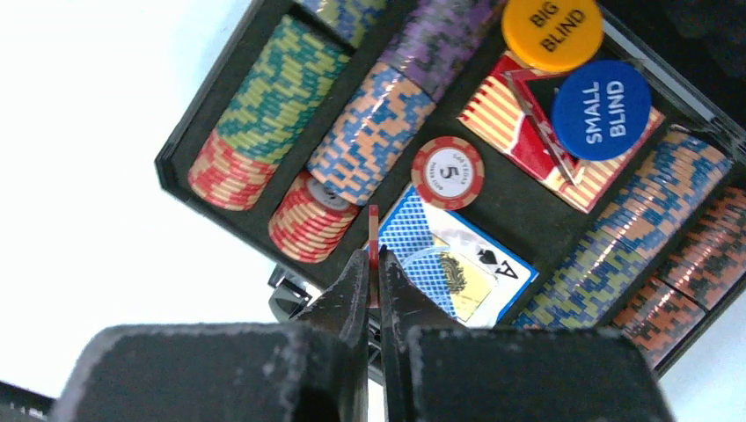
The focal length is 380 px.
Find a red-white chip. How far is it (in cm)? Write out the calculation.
Pixel: (449, 164)
Edges: (414, 161), (483, 184)
Size in pixels = √((483 - 414)² + (184 - 161)²) = 73 px
Real size ≈ 4.0 cm
Depth = focal length · real size / size in pixels = 380 · 4.0 / 73 = 20.8 cm
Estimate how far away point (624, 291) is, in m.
0.215
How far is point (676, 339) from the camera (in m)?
0.221
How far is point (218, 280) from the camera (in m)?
0.278
